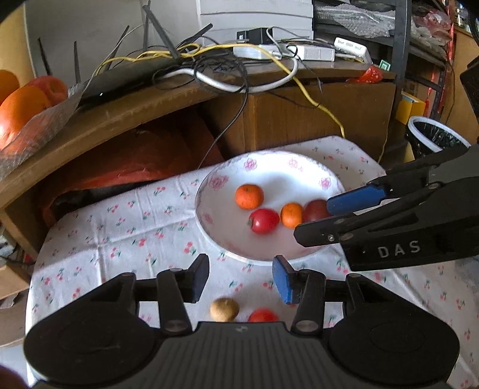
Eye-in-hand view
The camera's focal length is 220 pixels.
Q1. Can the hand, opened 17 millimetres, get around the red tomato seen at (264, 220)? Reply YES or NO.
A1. NO

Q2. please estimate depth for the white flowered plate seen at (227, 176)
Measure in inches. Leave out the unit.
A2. 12.1

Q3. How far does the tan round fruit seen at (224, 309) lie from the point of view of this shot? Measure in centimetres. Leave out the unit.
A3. 18.0

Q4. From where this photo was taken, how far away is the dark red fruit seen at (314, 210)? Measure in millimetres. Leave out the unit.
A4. 213

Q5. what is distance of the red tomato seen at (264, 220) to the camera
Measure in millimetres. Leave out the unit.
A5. 239

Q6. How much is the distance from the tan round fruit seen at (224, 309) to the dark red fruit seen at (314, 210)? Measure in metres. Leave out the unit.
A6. 0.127

